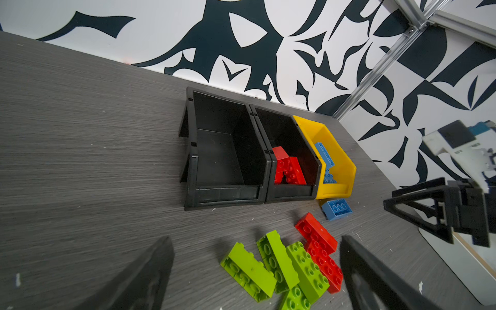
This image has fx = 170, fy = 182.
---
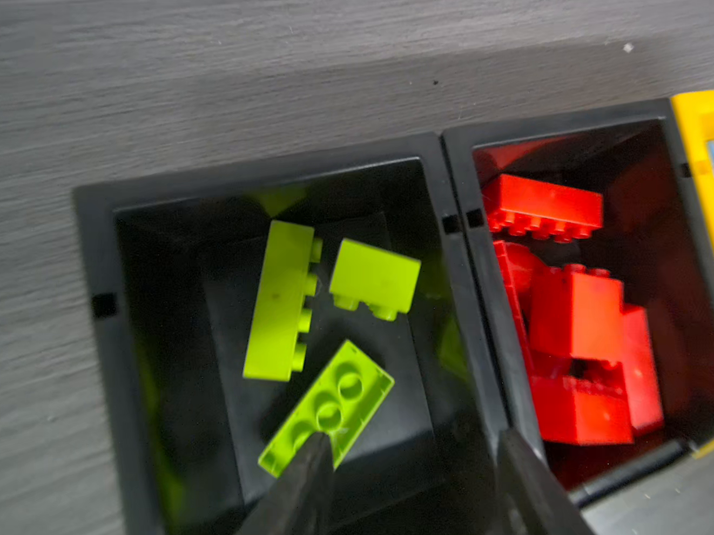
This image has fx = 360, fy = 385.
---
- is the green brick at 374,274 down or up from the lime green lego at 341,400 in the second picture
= up
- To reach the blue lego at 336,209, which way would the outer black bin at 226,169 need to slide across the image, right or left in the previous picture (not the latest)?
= right
